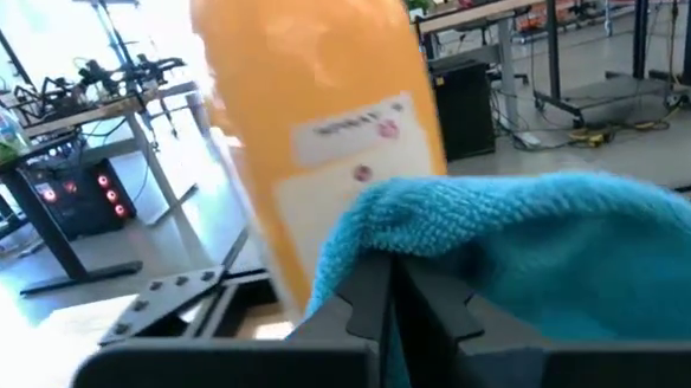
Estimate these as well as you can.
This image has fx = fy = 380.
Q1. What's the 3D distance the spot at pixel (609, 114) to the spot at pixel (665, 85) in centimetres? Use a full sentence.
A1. The spot at pixel (609, 114) and the spot at pixel (665, 85) are 35 cm apart.

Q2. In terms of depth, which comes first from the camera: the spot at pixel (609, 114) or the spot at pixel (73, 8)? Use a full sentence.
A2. Of the two, the spot at pixel (609, 114) and the spot at pixel (73, 8), the one nearest the camera is the spot at pixel (609, 114).

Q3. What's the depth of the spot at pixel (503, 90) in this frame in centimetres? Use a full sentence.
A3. Measured from the camera, the spot at pixel (503, 90) is 240 cm away.

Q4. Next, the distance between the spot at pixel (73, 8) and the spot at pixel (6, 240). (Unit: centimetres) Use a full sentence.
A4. Measured point to point, the spot at pixel (73, 8) and the spot at pixel (6, 240) are 191 cm apart.

